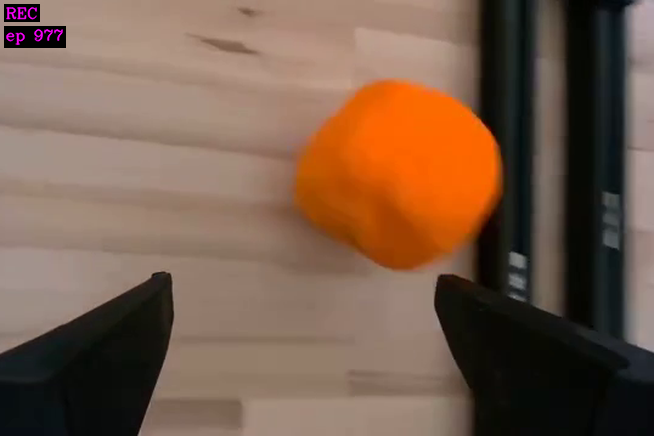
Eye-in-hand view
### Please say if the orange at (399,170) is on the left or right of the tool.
right

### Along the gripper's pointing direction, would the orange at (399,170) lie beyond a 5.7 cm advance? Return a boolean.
false

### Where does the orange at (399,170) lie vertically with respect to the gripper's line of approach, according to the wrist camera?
up by 2.5 cm

